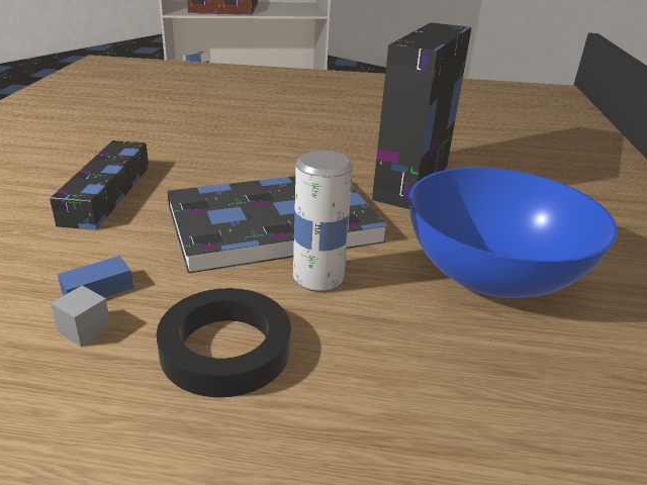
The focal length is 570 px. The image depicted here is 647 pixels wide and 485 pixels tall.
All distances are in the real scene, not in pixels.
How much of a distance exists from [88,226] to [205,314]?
0.233 metres

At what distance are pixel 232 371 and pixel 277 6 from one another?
183.8 centimetres

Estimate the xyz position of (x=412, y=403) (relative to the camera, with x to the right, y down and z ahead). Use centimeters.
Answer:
(7.1, 12.8, 45.3)

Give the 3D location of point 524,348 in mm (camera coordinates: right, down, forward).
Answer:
(179, 95, 517)

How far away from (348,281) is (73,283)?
0.271 metres

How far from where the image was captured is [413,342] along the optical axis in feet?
1.693

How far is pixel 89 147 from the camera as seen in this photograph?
2.836 ft

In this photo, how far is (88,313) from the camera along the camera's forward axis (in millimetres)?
480

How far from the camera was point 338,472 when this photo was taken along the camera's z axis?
15.53 inches

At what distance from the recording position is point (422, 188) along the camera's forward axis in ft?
2.059

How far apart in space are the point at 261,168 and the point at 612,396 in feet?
1.750

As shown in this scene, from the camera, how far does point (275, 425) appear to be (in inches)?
16.74

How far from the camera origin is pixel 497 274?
0.514 meters

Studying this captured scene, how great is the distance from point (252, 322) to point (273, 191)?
0.236 metres

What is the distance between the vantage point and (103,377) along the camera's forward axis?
1.497ft

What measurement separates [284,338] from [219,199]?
10.54 inches

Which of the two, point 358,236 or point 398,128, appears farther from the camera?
point 398,128

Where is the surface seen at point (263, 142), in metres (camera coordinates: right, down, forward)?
(-0.097, -0.161, 0.910)

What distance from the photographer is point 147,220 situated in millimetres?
678

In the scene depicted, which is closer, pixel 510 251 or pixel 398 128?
pixel 510 251
